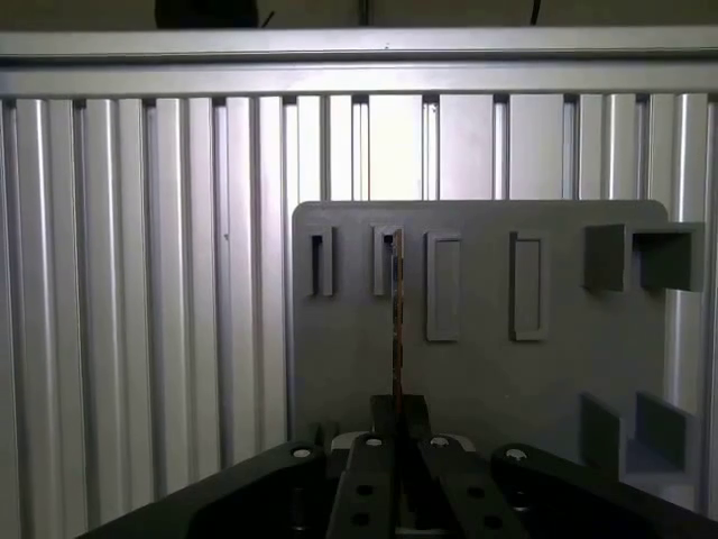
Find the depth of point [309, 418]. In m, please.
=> 0.248 m
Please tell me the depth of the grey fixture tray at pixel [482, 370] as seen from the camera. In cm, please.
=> 24.6 cm
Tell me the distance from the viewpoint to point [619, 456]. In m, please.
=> 0.212 m
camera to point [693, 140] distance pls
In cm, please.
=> 24.5 cm
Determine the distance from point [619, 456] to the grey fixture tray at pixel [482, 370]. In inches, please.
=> 3.0 in
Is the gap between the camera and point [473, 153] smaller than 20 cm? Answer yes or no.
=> no
